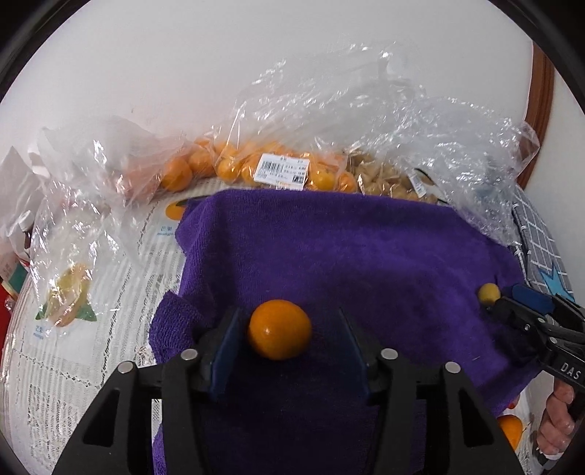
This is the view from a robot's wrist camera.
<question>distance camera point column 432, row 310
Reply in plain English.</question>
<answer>The depth is 155 mm.</answer>
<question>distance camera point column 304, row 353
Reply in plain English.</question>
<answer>The depth is 127 mm.</answer>
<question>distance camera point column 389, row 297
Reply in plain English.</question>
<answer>The depth is 162 mm.</answer>
